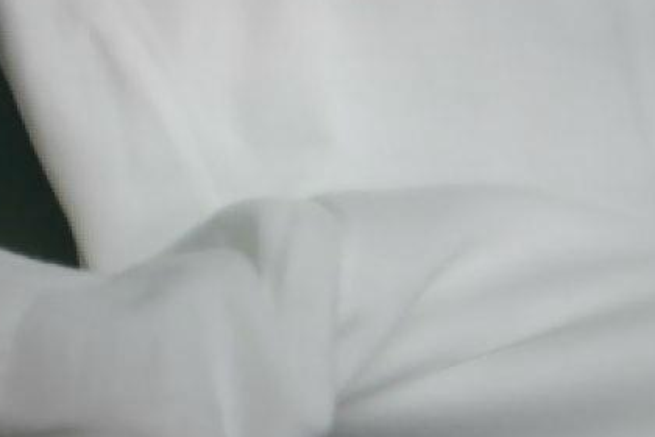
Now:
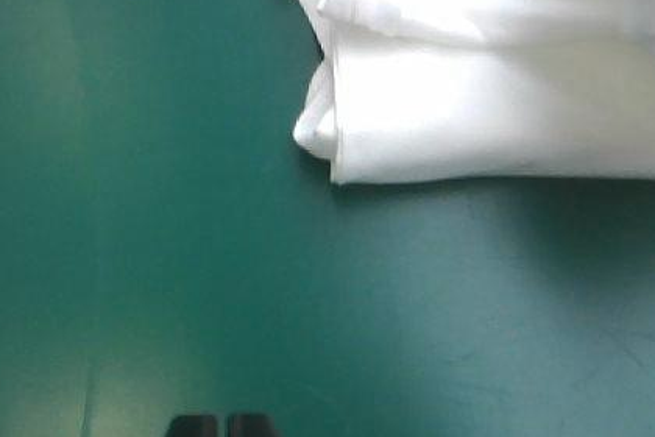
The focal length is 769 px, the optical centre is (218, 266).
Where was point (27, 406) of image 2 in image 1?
out of view
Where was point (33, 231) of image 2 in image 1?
out of view
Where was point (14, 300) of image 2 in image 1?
out of view
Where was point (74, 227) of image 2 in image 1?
out of view
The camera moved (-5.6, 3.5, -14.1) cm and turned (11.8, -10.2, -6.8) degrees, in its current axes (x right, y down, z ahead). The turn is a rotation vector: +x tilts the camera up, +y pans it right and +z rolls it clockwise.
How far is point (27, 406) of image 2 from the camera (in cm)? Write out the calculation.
In image 1: out of view, so can't triangulate
Estimated depth ≈ 37.2 cm
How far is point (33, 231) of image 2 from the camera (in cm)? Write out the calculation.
In image 1: out of view, so can't triangulate
Estimated depth ≈ 38.6 cm
